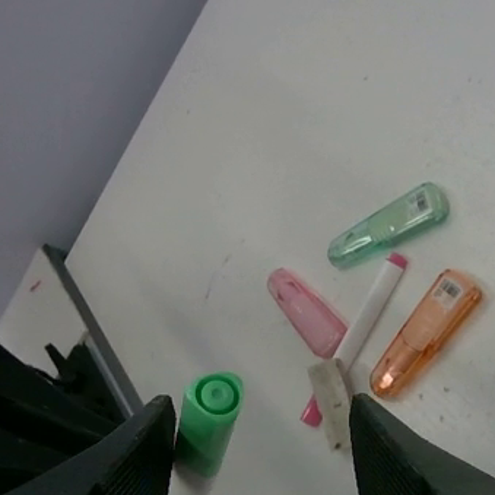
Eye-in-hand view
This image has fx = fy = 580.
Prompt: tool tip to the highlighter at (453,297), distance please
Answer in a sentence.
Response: It measures 199 millimetres.

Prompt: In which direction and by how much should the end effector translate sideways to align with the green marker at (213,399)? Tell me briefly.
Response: Best guess: 10 millimetres to the left.

